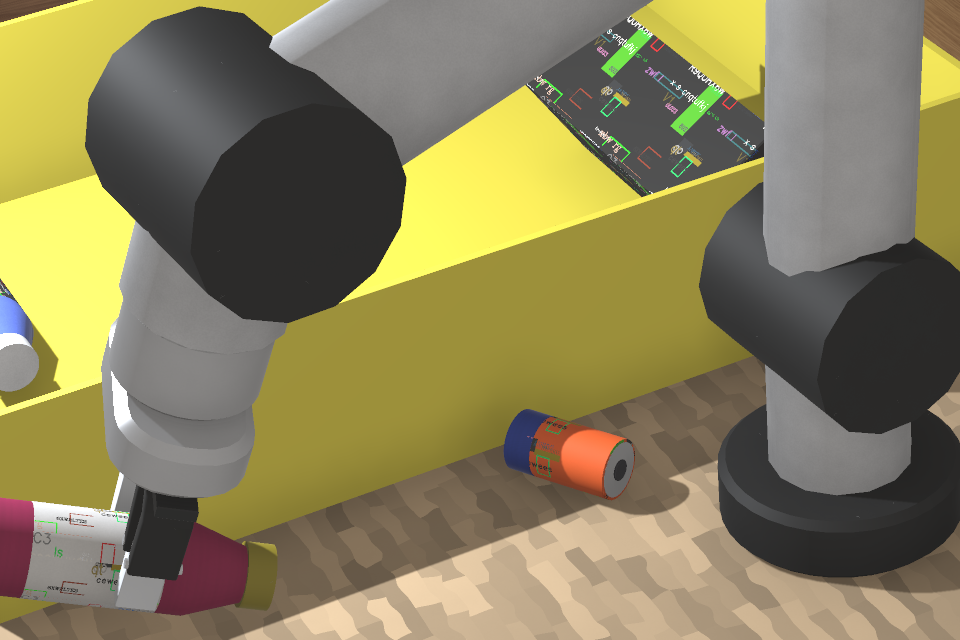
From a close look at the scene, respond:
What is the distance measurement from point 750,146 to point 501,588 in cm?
31.1

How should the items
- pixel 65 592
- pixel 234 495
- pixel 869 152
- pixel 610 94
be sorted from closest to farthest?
1. pixel 65 592
2. pixel 869 152
3. pixel 234 495
4. pixel 610 94

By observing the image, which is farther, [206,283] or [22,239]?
[22,239]

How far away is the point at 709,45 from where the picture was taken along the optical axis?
1.992m

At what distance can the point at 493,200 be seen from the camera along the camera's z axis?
6.113 ft

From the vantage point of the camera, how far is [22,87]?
1.876 m

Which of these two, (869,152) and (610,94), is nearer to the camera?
(869,152)

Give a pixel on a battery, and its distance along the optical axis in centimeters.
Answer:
(569, 454), 159.5 centimeters

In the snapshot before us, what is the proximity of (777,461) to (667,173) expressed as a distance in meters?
0.244

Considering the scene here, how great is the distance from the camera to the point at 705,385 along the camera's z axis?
5.532ft

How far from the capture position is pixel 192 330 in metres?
1.249

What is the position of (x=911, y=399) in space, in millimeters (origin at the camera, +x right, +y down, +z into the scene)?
(209, 39, 1498)

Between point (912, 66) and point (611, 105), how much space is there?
1.279 ft

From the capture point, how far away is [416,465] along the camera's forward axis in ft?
5.361

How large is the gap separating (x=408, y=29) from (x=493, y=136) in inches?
27.15

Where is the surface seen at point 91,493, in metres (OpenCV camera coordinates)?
(-0.194, 0.087, 1.547)

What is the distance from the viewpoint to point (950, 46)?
152.45 inches

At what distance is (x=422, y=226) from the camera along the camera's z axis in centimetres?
184.5
